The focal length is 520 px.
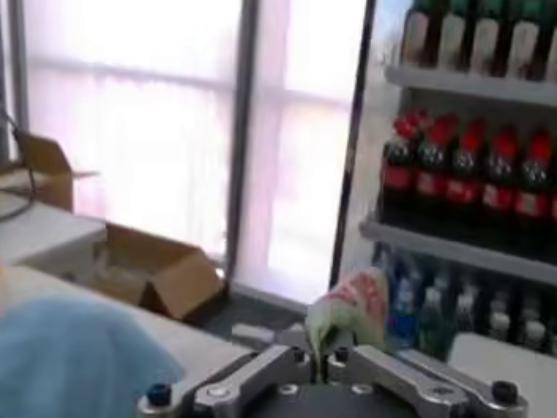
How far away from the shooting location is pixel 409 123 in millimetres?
1225

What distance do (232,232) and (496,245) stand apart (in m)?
1.21

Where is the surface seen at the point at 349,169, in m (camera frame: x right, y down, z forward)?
(0.152, -0.084, 1.111)

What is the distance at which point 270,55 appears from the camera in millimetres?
1933

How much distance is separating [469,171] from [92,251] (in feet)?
2.53

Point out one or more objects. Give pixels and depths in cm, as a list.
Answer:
- blue cloth (37, 385): 32.5 cm

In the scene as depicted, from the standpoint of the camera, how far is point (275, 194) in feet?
6.76

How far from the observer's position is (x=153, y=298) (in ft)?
6.00

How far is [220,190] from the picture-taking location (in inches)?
84.81

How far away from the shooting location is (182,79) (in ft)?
6.92

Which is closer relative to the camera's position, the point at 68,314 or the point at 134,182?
the point at 68,314

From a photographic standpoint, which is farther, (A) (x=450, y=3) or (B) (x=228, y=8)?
(B) (x=228, y=8)

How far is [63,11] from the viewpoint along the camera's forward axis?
2.28 meters

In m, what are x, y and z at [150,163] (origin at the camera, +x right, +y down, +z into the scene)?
(-0.554, -0.198, 2.267)

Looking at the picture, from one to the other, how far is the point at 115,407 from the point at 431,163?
0.92 m

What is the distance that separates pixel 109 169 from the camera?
7.777 ft

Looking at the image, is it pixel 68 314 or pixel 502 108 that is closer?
pixel 68 314

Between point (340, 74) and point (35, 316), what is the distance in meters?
1.61
